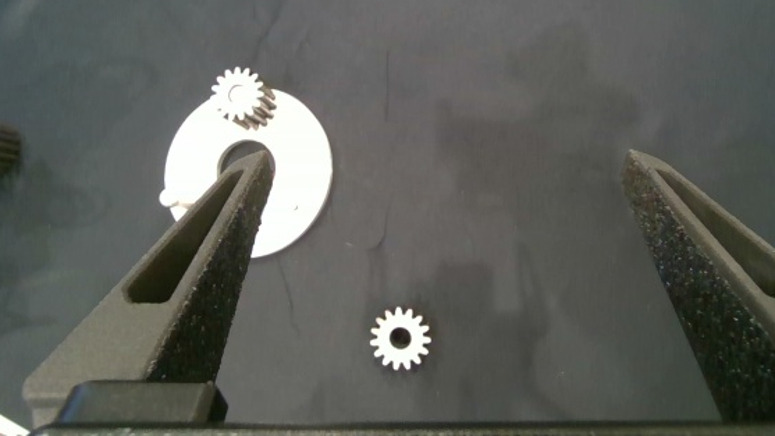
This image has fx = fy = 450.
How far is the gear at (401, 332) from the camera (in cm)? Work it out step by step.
Real span ≈ 4.0 cm
Endpoints: (393, 368), (407, 310)
Apparent span = √((407 − 393)² + (368 − 310)²) = 60 px
Distance = focal length × real span ÷ apparent span = 450 × 4.0 ÷ 60 = 30.0 cm
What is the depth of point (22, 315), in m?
0.37
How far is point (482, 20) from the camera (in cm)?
36.5
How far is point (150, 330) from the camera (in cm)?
7.1
